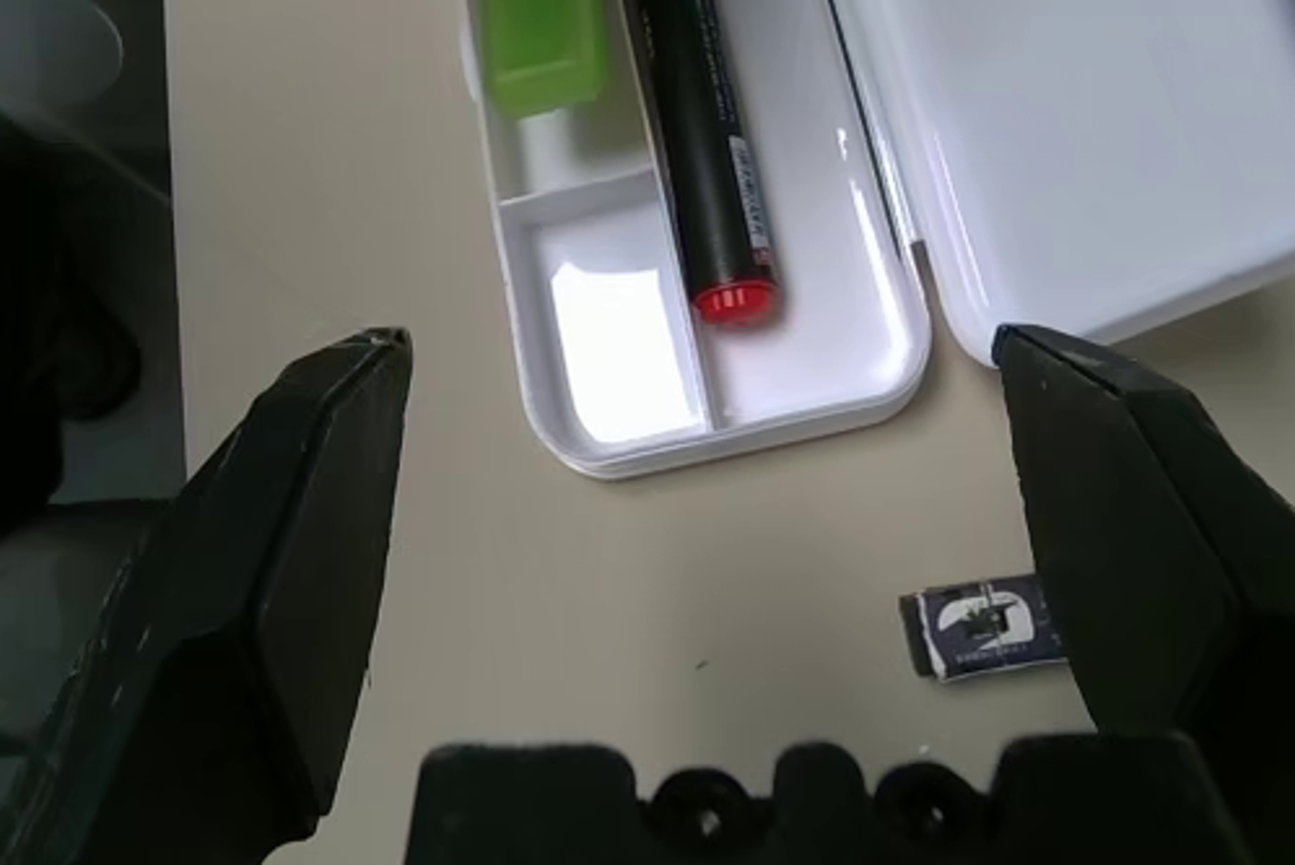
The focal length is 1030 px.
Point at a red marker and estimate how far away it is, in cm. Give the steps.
Pixel: (717, 203)
Opposite edges: (651, 82), (728, 68)
Size in the image = √((728 − 651)² + (82 − 68)²) = 78 px
Physical size ≈ 1.7 cm
Depth = focal length × physical size ÷ size in the image = 1030 × 1.7 ÷ 78 = 22.4 cm
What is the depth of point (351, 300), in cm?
24.5
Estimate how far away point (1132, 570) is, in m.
0.090
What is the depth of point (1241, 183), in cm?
14.9
